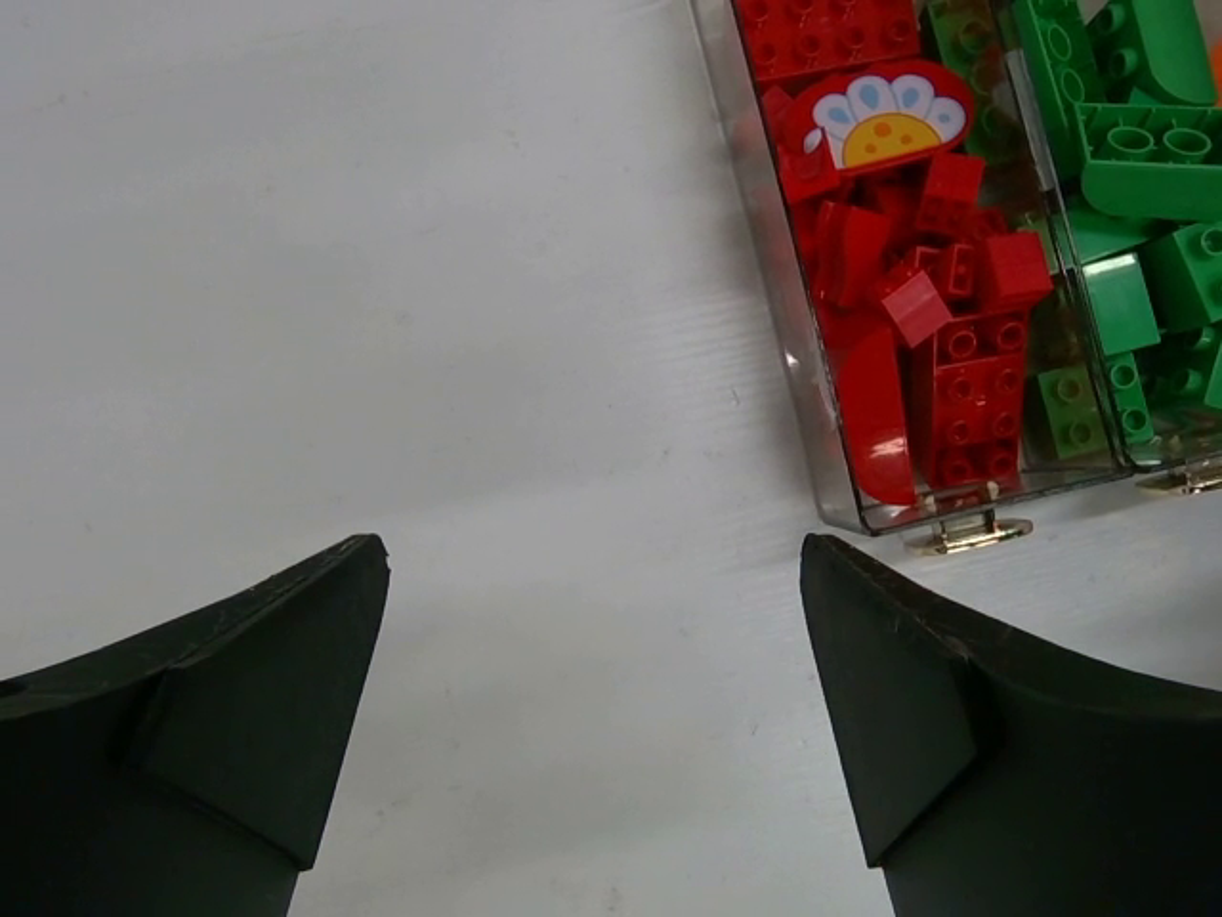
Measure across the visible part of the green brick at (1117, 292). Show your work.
Real size ≈ 3.2 cm
Endpoints: (1109, 258), (1133, 350)
Apparent size = √((1133 - 1109)² + (350 - 258)²) = 95 px
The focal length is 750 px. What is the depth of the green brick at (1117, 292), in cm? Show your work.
Depth = focal length × real size / apparent size = 750 × 3.2 / 95 = 25.3 cm
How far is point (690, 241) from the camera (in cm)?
28.9
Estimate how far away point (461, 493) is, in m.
0.291
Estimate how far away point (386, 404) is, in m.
0.294
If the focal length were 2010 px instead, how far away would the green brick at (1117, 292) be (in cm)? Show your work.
Depth = focal length × real size / apparent size = 2010 × 3.2 / 95 = 67.7 cm
